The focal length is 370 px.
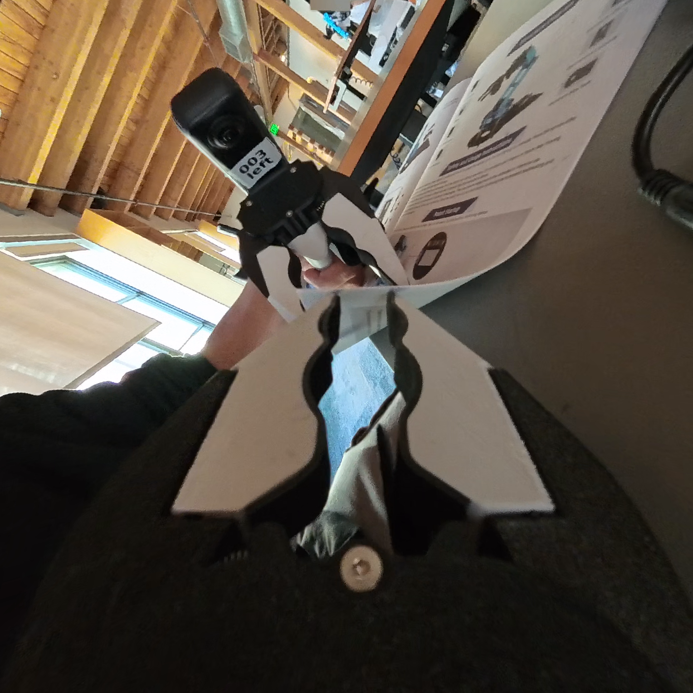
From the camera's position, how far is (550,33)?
8.42 inches

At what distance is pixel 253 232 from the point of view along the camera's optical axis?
0.903 feet

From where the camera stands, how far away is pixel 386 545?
311 millimetres

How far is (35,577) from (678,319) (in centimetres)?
35.7

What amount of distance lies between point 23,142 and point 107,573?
506.6cm

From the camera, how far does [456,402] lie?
84 millimetres

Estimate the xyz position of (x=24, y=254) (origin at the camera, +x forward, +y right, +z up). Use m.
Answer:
(3.350, -2.805, 0.820)

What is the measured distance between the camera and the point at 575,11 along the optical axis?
196mm

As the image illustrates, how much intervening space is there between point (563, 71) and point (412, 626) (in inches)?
9.72

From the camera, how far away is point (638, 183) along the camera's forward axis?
0.10 metres

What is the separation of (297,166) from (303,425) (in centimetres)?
25.9

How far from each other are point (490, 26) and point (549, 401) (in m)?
0.44

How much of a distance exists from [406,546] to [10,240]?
420.7 centimetres

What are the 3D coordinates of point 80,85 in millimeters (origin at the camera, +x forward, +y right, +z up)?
(3926, -2779, 2772)

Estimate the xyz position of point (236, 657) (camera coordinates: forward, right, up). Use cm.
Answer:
(4.6, -1.3, -3.7)

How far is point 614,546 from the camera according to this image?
0.06 m

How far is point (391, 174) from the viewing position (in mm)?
1445

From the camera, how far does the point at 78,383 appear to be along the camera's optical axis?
7.070ft
